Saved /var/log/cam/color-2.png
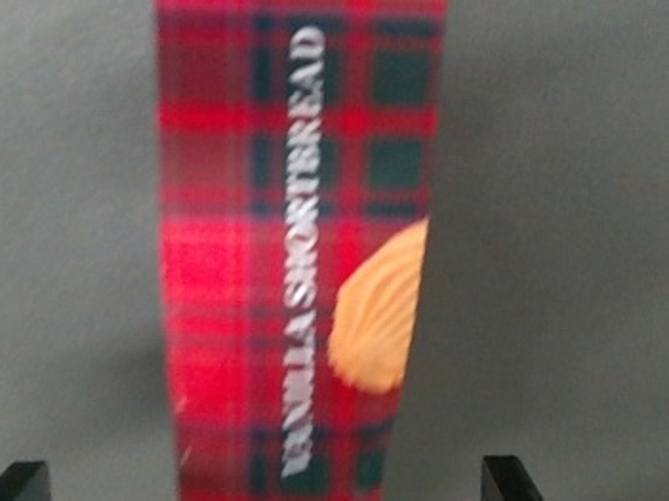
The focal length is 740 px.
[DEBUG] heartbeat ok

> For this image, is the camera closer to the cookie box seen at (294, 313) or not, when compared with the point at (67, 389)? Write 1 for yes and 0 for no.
1
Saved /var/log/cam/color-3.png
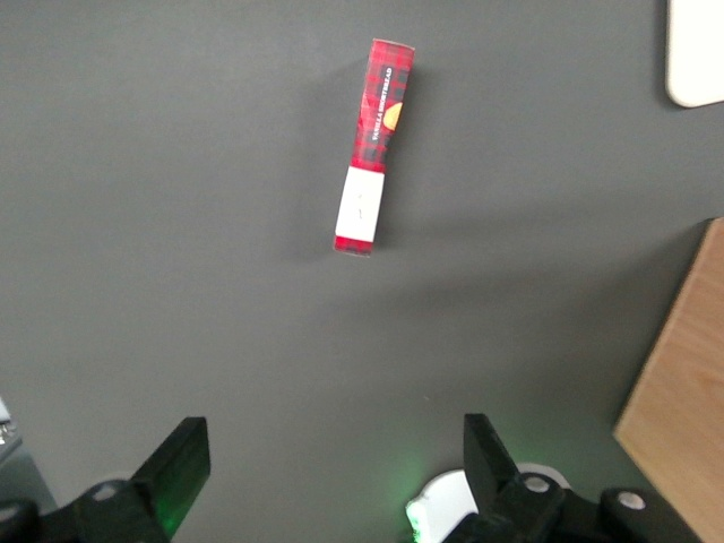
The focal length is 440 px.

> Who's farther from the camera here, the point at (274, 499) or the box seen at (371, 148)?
point at (274, 499)
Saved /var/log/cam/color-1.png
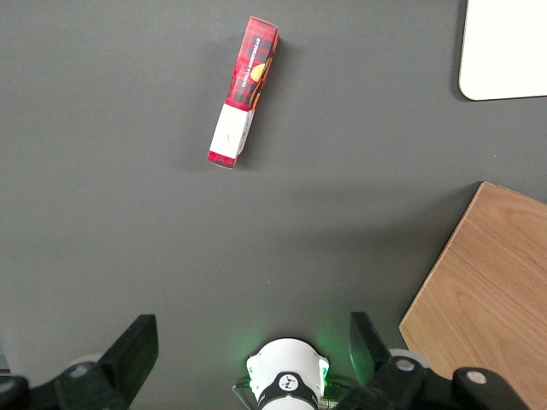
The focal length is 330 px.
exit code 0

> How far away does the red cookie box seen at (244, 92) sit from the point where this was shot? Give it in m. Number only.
0.470
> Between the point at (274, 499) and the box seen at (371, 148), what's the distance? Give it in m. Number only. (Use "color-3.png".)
0.594
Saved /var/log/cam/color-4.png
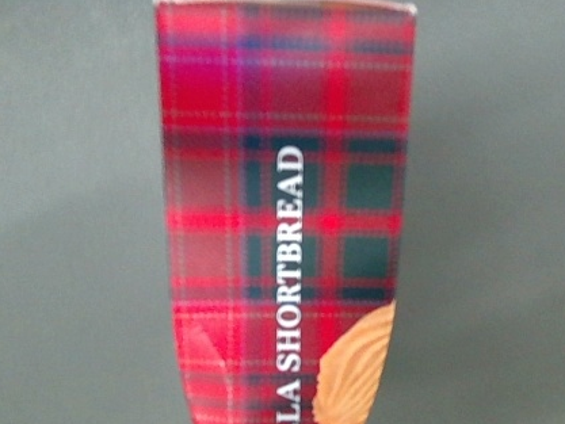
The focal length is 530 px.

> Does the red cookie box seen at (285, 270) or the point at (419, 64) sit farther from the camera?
point at (419, 64)
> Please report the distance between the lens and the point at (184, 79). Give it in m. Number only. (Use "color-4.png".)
0.086
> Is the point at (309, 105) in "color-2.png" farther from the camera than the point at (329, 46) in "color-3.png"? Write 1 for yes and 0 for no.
0
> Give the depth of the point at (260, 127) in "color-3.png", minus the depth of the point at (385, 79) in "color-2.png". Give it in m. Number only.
0.425
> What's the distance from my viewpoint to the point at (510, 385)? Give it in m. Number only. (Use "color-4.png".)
0.406
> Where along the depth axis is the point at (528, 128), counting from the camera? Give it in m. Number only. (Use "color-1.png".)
0.576
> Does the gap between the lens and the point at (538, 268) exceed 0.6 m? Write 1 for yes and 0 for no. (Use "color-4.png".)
0
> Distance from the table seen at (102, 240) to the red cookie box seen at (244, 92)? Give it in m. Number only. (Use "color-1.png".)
0.430
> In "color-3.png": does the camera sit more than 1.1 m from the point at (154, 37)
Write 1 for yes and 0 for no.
0
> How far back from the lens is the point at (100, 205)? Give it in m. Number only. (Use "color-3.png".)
0.560
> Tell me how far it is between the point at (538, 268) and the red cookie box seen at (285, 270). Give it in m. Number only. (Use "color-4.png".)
0.353
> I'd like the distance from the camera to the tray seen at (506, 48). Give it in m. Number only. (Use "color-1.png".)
0.533
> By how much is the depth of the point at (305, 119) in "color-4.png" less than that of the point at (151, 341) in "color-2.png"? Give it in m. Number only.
0.133
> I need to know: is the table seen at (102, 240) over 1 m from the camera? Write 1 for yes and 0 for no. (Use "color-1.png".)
0
